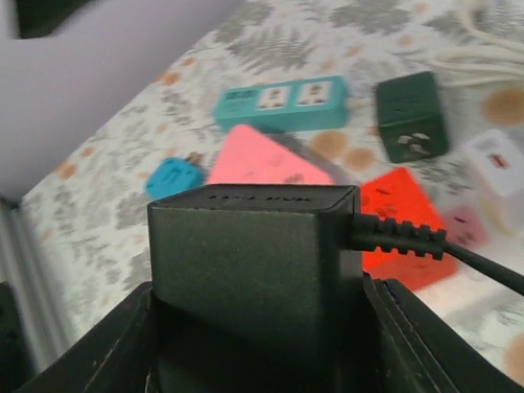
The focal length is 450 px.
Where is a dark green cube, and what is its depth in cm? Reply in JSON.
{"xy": [410, 115], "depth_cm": 37.2}
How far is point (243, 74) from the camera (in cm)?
61.6
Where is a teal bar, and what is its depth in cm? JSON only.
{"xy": [281, 102], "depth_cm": 49.5}
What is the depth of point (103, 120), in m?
0.754
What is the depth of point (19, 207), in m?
0.697
